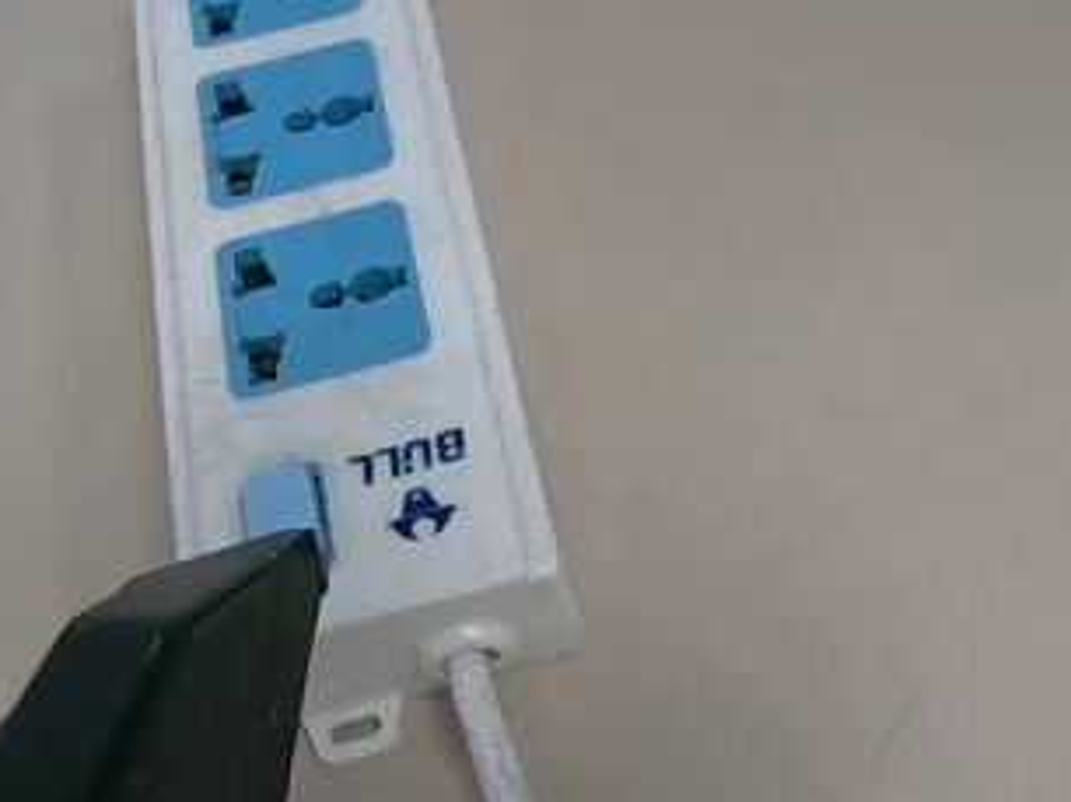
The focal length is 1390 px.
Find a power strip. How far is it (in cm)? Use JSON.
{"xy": [334, 337], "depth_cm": 22.2}
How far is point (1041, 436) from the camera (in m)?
0.25
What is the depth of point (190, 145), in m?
0.24
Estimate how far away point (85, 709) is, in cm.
7.0
